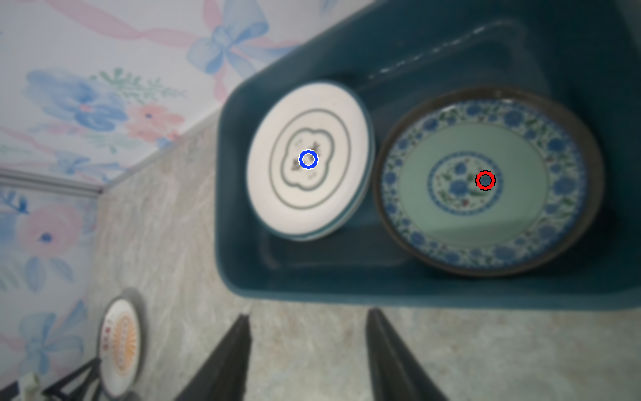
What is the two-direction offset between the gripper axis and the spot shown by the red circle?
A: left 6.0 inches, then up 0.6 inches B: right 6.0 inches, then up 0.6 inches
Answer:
B: right 6.0 inches, then up 0.6 inches
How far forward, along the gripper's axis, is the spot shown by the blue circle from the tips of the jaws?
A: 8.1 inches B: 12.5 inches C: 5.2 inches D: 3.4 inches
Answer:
A: 8.1 inches
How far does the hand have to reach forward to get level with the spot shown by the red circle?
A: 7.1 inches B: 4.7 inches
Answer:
B: 4.7 inches
